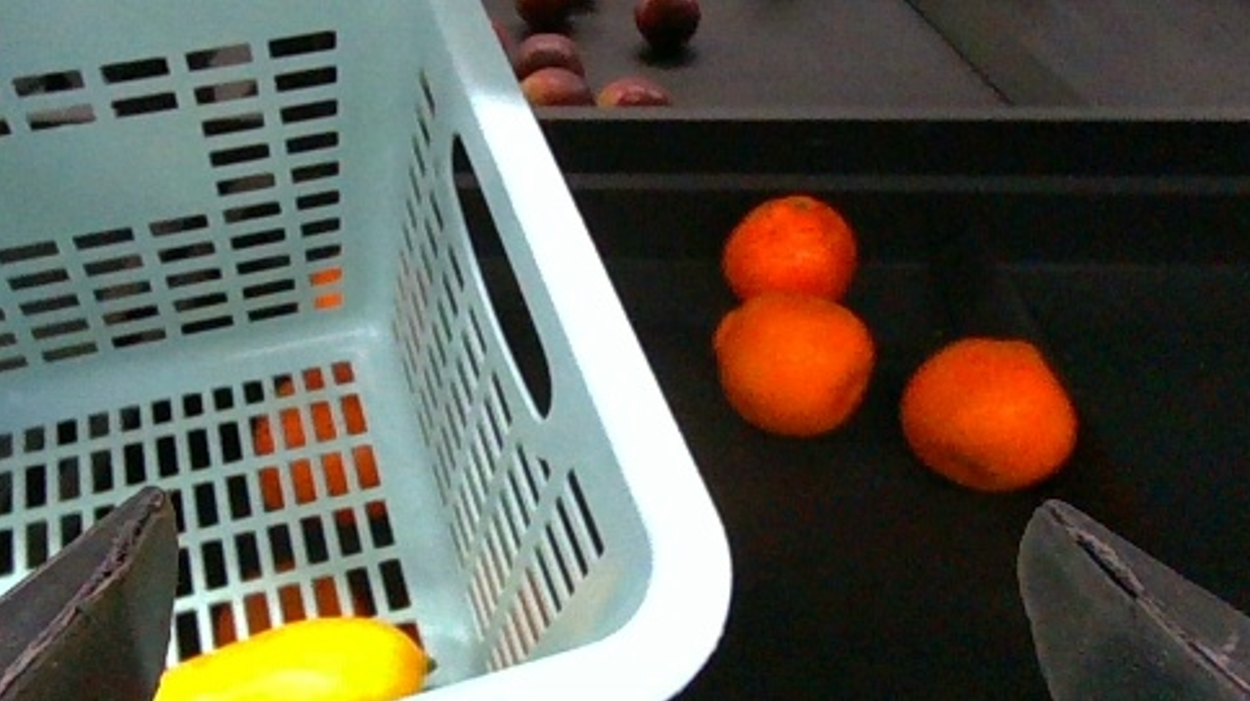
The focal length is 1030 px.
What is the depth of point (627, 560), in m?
0.24
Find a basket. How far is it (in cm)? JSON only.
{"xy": [192, 262], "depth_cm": 42.7}
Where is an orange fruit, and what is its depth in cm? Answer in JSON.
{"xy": [987, 412], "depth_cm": 59.4}
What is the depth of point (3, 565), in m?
0.41
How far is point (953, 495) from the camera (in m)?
0.62
